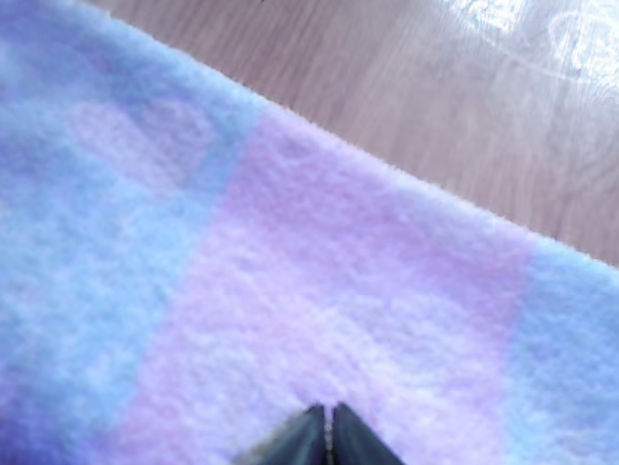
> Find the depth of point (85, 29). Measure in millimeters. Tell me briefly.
Point (85, 29) sits 175 mm from the camera.
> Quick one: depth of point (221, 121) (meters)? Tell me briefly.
The camera is separated from point (221, 121) by 0.170 m.
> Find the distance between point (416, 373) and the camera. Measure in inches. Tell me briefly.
The camera sees point (416, 373) at a depth of 5.8 in.
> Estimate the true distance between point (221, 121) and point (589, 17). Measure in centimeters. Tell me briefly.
The actual distance between point (221, 121) and point (589, 17) is close to 23.6 cm.
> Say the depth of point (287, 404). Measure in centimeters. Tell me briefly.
Relative to the camera, point (287, 404) sits at a depth of 13.3 cm.
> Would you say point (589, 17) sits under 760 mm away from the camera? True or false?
True.
